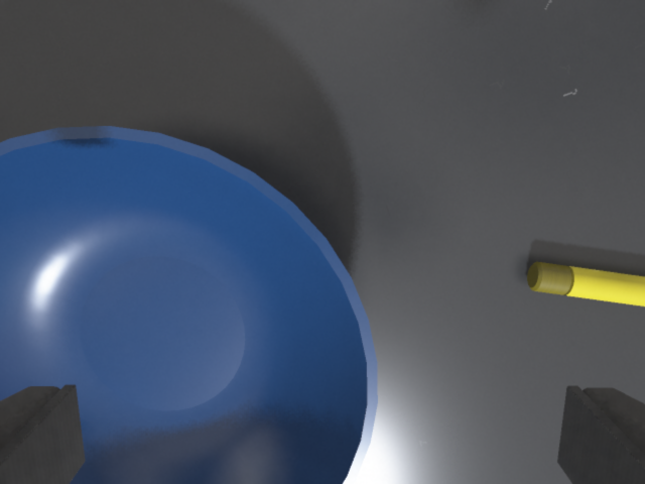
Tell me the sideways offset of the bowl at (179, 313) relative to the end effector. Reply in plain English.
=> For the fingers to line up with the bowl, the hand should shift 52 millimetres left.
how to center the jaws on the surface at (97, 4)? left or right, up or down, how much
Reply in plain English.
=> In the plane perpendicular to the gripper's axis, the tool must move to align with the surface at (97, 4) by 74 millimetres left and 94 millimetres up.
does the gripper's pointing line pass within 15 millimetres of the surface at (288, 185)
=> no
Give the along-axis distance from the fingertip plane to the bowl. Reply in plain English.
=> The fingertips would draw even with the bowl after a forward move of 87 millimetres.
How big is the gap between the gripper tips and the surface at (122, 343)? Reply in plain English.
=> From the fingertips, the distance to the surface at (122, 343) comes to 116 millimetres.
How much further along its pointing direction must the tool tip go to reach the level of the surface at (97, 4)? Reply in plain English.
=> To be level with the surface at (97, 4), the gripper must still advance 93 millimetres.
